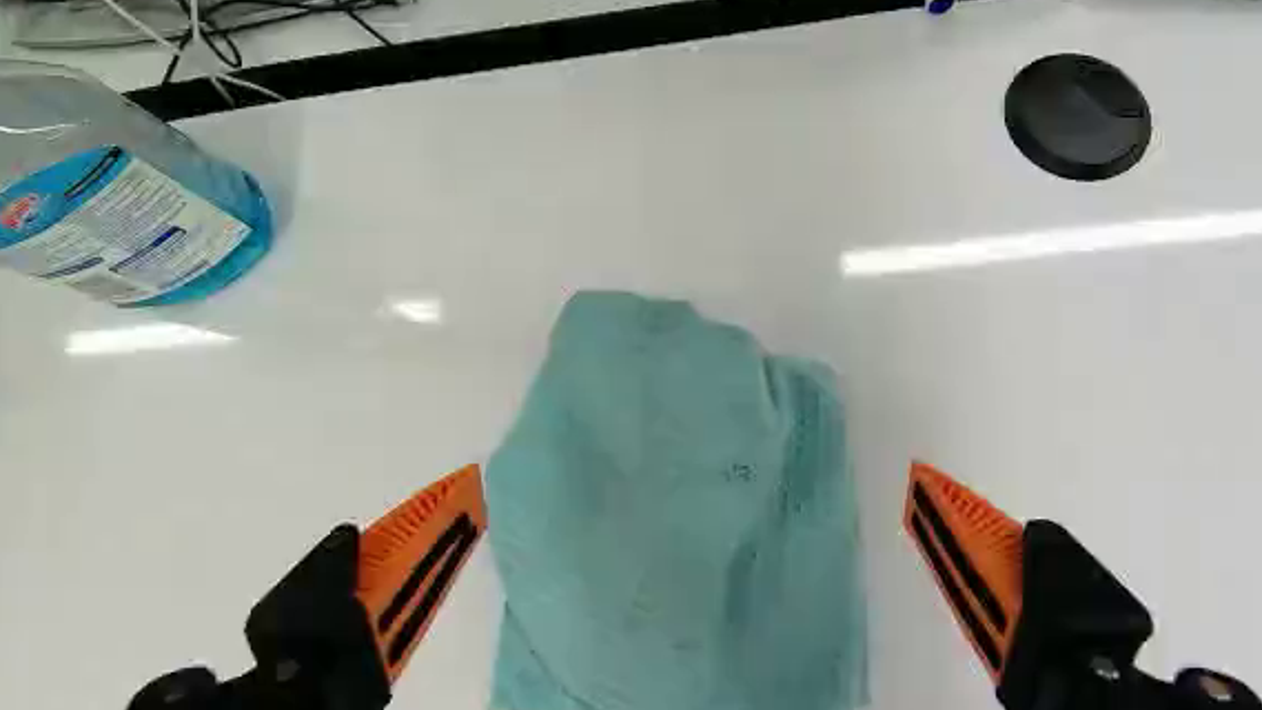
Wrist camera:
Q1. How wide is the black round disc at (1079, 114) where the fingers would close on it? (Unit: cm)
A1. Somewhere near 9.1 centimeters.

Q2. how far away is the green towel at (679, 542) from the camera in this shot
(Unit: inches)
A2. Approximately 10.1 inches.

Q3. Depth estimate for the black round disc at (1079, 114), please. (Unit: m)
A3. Maybe 0.331 meters.

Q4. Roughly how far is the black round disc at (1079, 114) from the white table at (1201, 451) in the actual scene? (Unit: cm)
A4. Just about 21.4 centimeters.

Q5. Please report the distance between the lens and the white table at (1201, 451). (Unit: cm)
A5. I'd say 29.0 centimeters.

